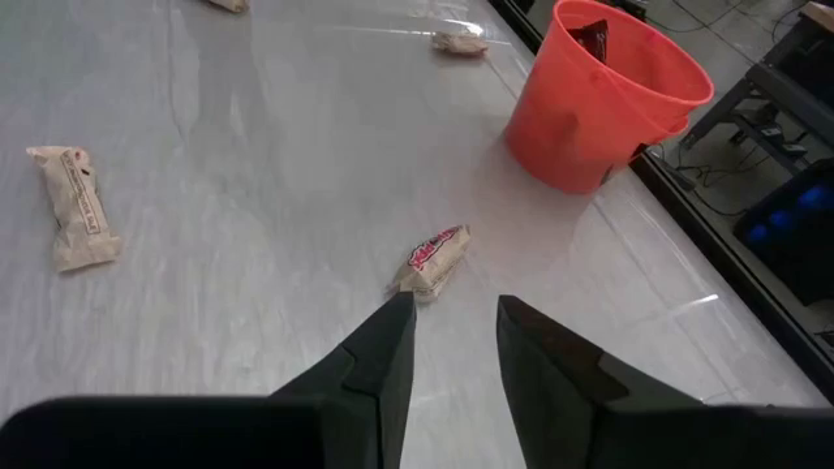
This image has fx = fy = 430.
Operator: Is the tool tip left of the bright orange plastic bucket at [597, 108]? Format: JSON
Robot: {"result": true}
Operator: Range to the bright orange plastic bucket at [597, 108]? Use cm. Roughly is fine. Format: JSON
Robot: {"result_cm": 31}
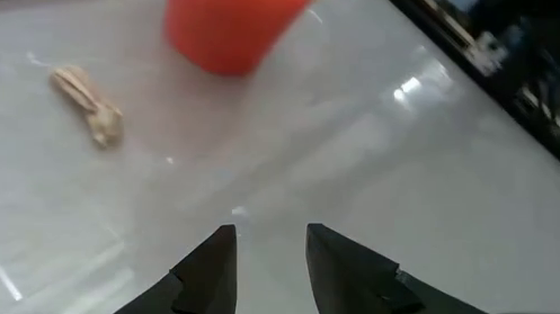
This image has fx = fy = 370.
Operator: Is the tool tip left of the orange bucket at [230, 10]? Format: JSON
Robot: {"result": false}
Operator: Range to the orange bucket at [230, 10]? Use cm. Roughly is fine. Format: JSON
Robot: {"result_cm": 31}
